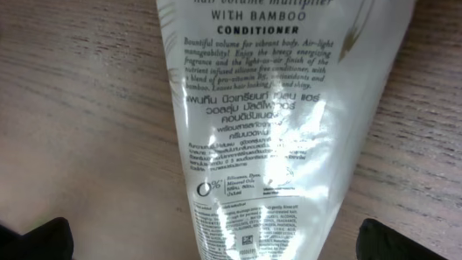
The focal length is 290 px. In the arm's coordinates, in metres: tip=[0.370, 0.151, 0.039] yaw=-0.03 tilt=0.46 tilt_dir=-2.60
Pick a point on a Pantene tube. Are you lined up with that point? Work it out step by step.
Pantene tube: at (282, 40)
Where the gripper would land: (214, 225)
Error right in the picture ≈ 0.010 m
Error up in the picture ≈ 0.062 m
Picture right, in the arm's axes = (cos(yaw), sin(yaw)) = (cos(-0.03), sin(-0.03)) = (1.000, -0.030)
Picture up, in the arm's axes = (-sin(yaw), cos(yaw)) = (0.030, 1.000)
Move = error right * picture right + error up * picture up = 0.010 * (1.000, -0.030) + 0.062 * (0.030, 1.000) = (0.012, 0.062) m
New position = tip + move = (0.370, 0.151) + (0.012, 0.062) = (0.382, 0.213) m
Distance to move = sqrt(0.012^2 + 0.062^2) = 0.063 m
Lined up (within 0.02 m)? 0.063 >= 0.02, so no
